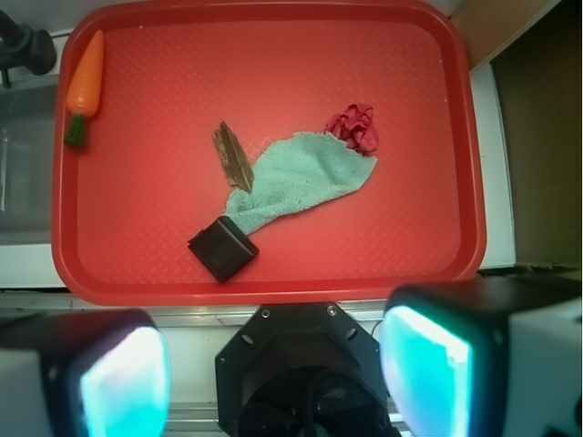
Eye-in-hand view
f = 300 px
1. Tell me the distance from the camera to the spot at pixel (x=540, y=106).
roughly 255 mm
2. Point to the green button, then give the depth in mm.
not in this picture
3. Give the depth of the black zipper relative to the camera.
no black zipper visible
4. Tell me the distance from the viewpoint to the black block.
roughly 265 mm
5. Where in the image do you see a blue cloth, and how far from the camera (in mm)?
(x=304, y=178), 283 mm
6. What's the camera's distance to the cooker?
no cooker in this image
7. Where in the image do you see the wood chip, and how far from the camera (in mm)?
(x=232, y=157), 280 mm
